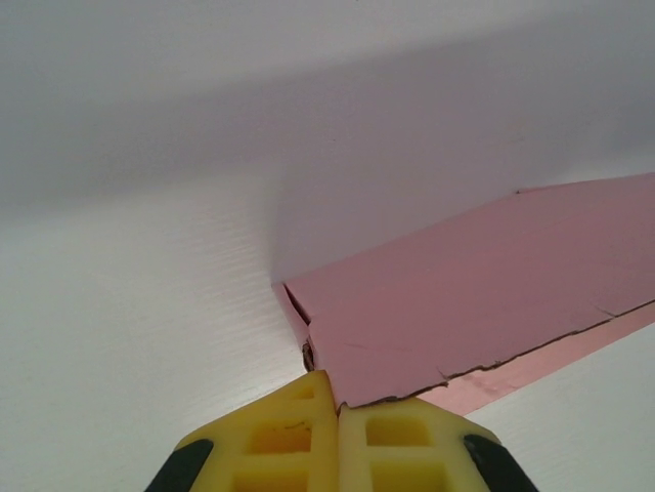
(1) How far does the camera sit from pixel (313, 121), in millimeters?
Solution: Close to 201mm.
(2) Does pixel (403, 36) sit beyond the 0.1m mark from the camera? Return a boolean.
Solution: true
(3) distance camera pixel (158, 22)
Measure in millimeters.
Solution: Depth: 182mm.
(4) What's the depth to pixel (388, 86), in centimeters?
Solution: Pixel (388, 86) sits about 20.8cm away.
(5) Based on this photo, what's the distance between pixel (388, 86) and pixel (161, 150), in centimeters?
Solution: I get 11.8cm.
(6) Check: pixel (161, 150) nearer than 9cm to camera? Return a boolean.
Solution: false
